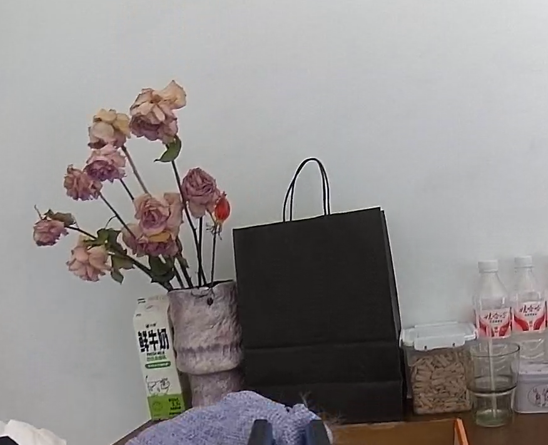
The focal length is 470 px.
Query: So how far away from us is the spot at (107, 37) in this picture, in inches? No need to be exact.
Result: Roughly 40 in.
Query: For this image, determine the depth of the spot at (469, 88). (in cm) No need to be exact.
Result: I'd say 75 cm.
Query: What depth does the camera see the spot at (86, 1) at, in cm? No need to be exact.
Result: Maybe 104 cm.
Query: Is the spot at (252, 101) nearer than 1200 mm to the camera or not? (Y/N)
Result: Y
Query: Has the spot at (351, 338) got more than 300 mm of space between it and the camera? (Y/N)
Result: Y
